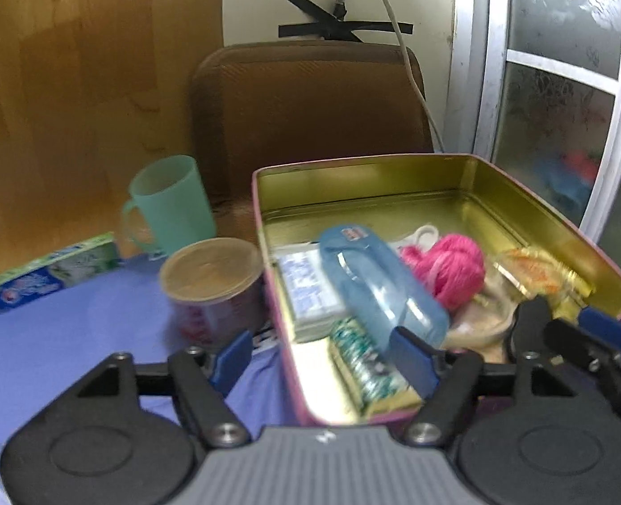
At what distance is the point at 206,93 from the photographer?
1.201ft

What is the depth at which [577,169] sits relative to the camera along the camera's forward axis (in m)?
0.40

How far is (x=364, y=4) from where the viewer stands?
0.39 metres

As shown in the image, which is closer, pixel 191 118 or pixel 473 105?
pixel 191 118

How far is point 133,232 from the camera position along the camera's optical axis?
394 millimetres

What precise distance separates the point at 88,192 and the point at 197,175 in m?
0.18

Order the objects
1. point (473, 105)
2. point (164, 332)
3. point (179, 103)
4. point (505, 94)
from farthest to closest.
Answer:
point (473, 105)
point (505, 94)
point (179, 103)
point (164, 332)

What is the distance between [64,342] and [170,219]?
0.574ft

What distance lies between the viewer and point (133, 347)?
25.4 cm

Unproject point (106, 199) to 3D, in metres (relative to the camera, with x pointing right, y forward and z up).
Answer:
(-0.279, 0.388, 0.073)

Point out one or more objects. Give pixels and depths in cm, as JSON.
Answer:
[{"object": "gold crinkly wrapper", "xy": [541, 275], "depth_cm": 26.3}, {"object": "round can", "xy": [215, 289], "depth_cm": 23.8}, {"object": "open pink tin", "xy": [407, 162], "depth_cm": 40.5}, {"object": "mint green cup", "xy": [170, 204], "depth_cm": 32.5}, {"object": "green-white packet", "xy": [367, 365], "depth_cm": 20.4}, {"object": "toothpaste box", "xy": [54, 269], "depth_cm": 31.5}]

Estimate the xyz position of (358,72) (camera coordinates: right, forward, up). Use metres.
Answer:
(0.066, 0.418, 0.254)

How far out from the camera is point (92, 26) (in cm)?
25.9

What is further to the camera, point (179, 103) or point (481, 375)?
point (179, 103)

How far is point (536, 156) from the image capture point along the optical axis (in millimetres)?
473

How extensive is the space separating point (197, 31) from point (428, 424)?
0.44 m

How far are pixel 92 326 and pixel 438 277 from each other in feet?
1.06

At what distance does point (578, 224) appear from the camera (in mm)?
423
